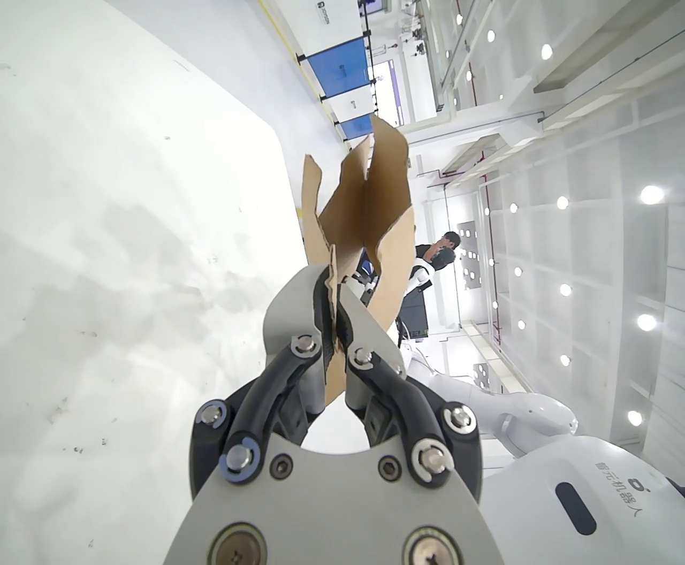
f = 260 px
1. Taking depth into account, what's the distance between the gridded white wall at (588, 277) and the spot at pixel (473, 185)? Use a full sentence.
The distance separating the gridded white wall at (588, 277) and the spot at pixel (473, 185) is roughly 3.83 meters.
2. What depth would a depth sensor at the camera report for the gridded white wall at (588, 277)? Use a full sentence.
The camera sees the gridded white wall at (588, 277) at a depth of 4.41 meters.
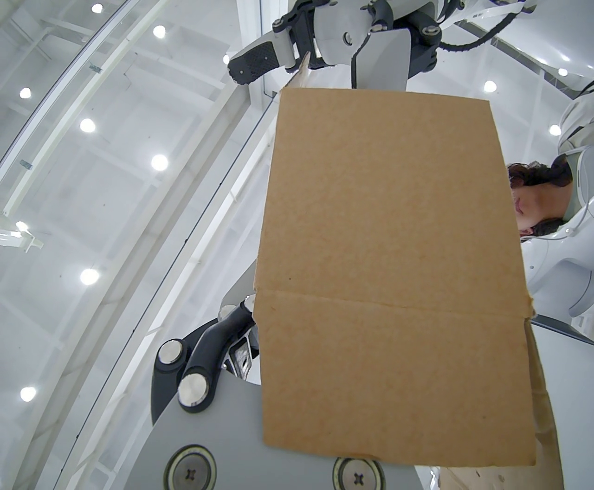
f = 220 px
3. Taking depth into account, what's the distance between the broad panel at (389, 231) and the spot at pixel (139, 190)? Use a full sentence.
The distance separating the broad panel at (389, 231) and the spot at pixel (139, 190) is roughly 3.83 meters.
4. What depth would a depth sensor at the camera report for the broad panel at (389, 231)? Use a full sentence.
The camera sees the broad panel at (389, 231) at a depth of 0.06 meters.
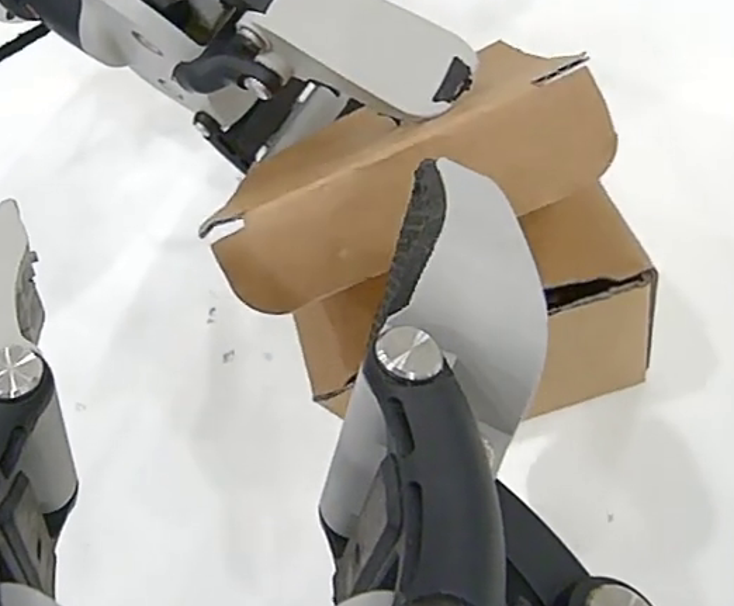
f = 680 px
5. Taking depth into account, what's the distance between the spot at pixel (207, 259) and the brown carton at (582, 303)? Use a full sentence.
The distance separating the spot at pixel (207, 259) and the brown carton at (582, 303) is roughly 0.18 meters.
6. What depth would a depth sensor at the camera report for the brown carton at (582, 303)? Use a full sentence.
The camera sees the brown carton at (582, 303) at a depth of 0.18 meters.
